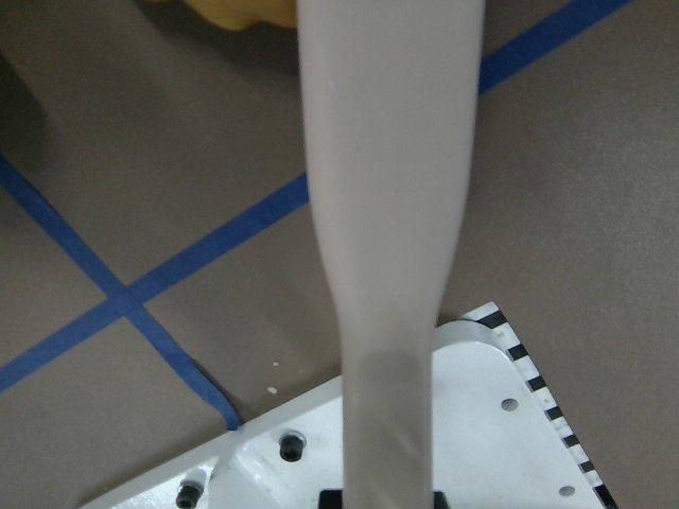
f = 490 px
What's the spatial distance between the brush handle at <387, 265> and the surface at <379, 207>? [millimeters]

13mm.

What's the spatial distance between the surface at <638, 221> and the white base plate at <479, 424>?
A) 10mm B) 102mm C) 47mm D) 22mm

B)

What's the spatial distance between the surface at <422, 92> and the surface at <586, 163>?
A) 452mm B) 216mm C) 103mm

C)

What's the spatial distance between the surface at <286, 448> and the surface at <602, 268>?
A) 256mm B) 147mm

B)

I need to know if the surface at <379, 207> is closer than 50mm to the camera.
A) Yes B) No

B)

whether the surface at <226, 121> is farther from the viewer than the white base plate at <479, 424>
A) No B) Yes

A)

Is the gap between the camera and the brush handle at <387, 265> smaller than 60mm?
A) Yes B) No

B)

